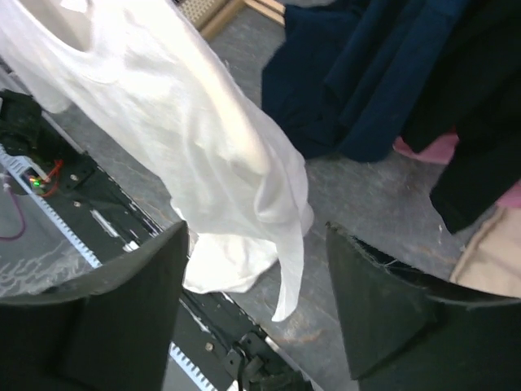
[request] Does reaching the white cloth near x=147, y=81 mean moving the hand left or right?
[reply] Left
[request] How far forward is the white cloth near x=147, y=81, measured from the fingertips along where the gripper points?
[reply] 2.8 inches
